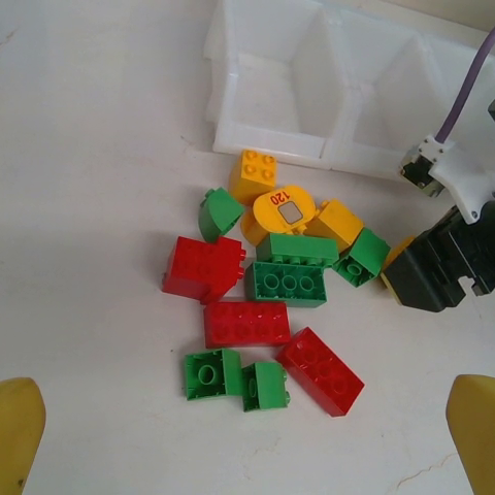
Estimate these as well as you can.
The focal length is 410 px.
Input: Could you tell me how long the green brick seen at (295, 286) is in the real world in metres? Leave out the unit.
Output: 0.068
Input: The green brick seen at (295, 286): how wide in metres? Leave out the unit.
Output: 0.030
Input: I need to know which of the green brick seen at (295, 286) and the white translucent three-compartment plastic tray is farther from the camera.
Output: white translucent three-compartment plastic tray
Input: What distance separates the yellow brick seen at (254, 170) from the camera in metres? Leave out the unit.
Output: 0.344
